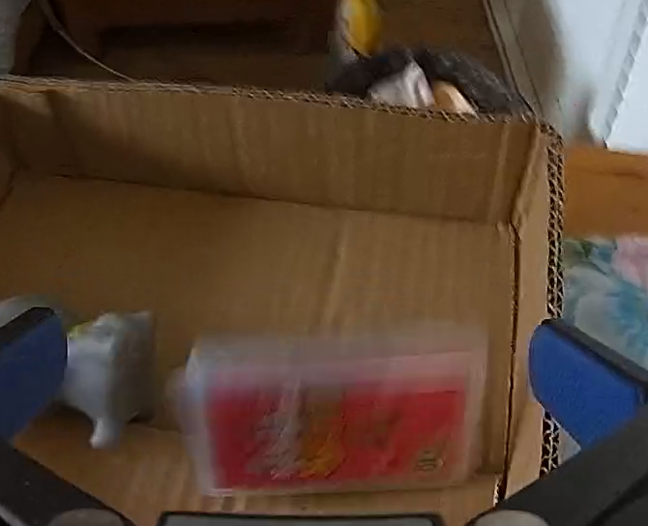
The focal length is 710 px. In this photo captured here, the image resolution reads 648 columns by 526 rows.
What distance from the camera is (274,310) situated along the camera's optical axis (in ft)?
0.962

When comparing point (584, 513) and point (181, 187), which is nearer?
point (584, 513)

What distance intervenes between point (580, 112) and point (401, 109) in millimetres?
745

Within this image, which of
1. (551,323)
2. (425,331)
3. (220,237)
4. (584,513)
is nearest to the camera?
(584,513)

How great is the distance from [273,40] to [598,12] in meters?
0.597

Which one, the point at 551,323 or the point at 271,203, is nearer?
the point at 551,323

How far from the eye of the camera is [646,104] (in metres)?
0.658

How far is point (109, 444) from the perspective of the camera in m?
0.239

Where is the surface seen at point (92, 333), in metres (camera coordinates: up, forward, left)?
(-0.025, 0.235, 0.077)

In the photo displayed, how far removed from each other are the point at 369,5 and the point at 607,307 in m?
0.713

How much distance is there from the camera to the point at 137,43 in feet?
4.004

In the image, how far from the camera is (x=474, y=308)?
28.7cm

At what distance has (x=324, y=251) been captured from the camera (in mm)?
309

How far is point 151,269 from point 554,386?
0.716 ft

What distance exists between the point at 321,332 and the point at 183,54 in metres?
1.027

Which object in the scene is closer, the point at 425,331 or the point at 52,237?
the point at 425,331

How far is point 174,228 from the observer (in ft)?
1.047

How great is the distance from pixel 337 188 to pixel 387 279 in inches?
1.81

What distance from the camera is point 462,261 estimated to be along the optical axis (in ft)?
0.988

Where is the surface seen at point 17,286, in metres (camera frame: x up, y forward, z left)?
(-0.014, 0.303, 0.136)

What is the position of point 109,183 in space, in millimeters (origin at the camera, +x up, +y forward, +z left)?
(37, 334, 102)

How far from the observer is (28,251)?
0.314 meters

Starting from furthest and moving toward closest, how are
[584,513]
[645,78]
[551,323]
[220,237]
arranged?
[645,78]
[220,237]
[551,323]
[584,513]
